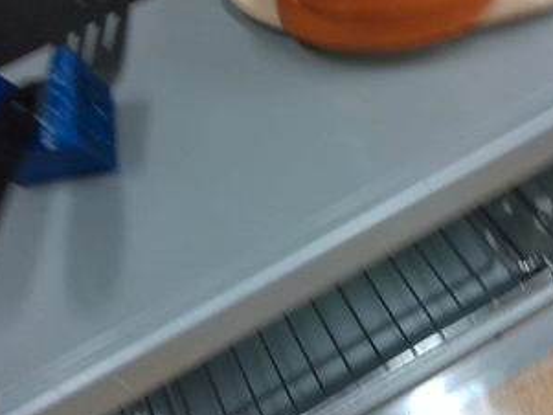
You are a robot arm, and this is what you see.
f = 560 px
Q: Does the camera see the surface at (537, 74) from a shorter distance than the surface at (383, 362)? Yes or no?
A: yes
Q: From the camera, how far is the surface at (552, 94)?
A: 0.24m
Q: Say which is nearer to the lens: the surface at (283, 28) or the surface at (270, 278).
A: the surface at (270, 278)
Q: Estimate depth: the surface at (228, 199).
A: 0.24m
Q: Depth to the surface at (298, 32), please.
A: 0.26m
